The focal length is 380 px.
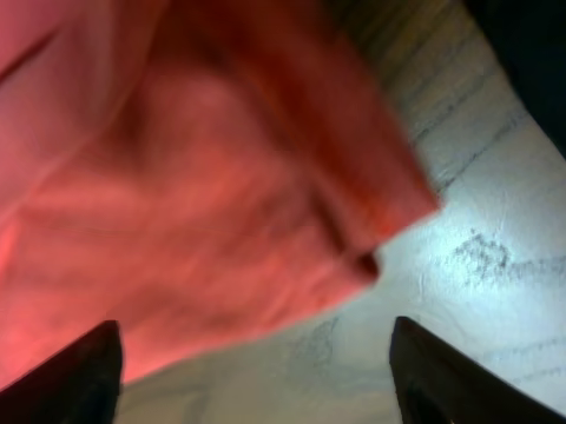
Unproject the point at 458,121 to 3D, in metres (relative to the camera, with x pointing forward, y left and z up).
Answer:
(0.104, -0.046, 0.024)

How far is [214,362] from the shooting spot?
15.9 cm

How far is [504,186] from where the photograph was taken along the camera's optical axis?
0.110m

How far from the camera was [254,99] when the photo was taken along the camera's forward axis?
0.105 meters

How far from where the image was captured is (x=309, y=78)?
0.101 metres

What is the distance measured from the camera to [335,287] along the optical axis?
13.0 centimetres

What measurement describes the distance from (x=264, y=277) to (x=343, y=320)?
3.4cm

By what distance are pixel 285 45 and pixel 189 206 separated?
0.057 m

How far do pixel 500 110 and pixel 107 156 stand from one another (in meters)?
0.112

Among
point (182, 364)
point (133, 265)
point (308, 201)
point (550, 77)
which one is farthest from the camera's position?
point (182, 364)

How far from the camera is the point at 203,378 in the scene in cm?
16.4

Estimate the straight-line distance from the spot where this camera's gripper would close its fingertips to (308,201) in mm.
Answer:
46

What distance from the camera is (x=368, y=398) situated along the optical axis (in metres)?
0.157

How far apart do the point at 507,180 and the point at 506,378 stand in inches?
3.09

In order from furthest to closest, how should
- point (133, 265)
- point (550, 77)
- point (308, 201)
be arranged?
point (133, 265) > point (308, 201) > point (550, 77)

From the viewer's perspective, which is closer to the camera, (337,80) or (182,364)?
(337,80)

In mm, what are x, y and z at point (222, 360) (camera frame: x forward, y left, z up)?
(158, 25, -62)

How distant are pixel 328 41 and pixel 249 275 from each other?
7.7 centimetres

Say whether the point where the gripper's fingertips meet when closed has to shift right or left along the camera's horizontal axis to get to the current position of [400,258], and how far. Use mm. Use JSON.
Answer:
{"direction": "right", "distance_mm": 45}

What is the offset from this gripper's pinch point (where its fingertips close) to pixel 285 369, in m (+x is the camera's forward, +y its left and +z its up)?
(0.060, -0.009, -0.029)

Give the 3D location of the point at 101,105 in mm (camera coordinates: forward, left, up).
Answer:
(109, 54, 32)

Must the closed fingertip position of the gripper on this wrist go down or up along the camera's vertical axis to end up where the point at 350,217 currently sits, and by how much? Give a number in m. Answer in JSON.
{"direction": "up", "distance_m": 0.033}

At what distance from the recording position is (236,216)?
122 mm

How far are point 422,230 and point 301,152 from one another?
1.75 inches

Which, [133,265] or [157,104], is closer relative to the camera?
[157,104]

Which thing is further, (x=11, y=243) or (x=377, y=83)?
(x=11, y=243)

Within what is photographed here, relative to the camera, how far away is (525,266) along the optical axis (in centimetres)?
12.1
